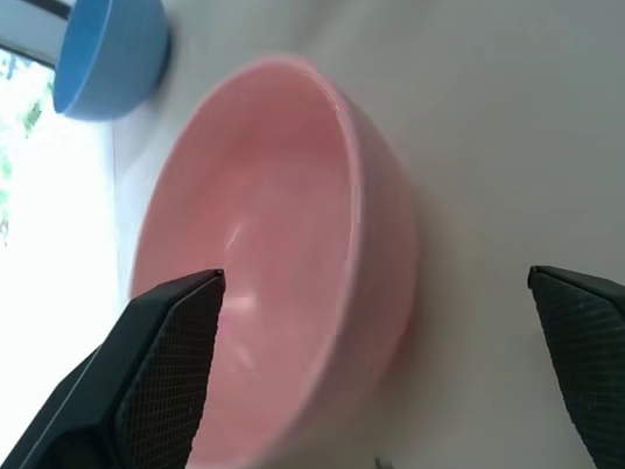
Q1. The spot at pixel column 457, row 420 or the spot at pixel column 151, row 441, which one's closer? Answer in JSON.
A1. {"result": "spot at pixel column 151, row 441"}

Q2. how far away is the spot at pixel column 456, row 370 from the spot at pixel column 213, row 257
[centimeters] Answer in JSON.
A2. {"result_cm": 12.3}

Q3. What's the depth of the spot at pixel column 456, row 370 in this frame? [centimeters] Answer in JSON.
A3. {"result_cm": 12.6}

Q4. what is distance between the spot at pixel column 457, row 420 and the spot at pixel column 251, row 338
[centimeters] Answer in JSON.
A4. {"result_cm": 9.9}

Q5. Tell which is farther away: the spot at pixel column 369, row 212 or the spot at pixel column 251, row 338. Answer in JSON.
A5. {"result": "spot at pixel column 251, row 338"}

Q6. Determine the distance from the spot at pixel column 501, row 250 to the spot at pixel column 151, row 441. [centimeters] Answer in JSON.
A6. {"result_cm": 10.0}

